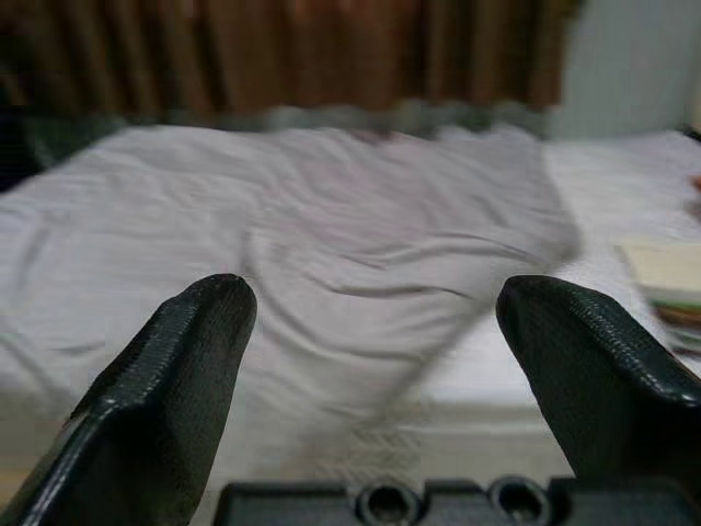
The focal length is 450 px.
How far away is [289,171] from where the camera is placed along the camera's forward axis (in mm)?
1073

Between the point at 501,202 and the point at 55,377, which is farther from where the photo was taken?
the point at 501,202

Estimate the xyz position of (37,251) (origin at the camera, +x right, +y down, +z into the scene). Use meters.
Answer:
(-0.550, -0.012, 0.777)

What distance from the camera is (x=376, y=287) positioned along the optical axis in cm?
59.3

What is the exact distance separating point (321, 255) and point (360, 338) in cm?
21.2

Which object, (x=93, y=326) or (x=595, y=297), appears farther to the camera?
(x=93, y=326)

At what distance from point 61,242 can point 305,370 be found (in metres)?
0.59

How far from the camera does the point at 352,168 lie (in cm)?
107.9

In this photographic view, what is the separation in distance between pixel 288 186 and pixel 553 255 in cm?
57.6

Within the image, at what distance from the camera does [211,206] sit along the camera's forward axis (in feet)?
3.01

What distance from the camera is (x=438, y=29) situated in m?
1.08

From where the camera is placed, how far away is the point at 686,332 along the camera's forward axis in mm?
538

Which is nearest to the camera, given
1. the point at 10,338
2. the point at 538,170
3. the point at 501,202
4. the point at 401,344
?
the point at 401,344

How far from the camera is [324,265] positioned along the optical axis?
65.6cm

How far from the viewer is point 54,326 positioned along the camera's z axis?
1.985ft

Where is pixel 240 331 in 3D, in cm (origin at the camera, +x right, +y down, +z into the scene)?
(-2.4, 1.6, 9.6)

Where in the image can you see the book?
[664,274]

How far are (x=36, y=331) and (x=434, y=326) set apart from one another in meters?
0.53
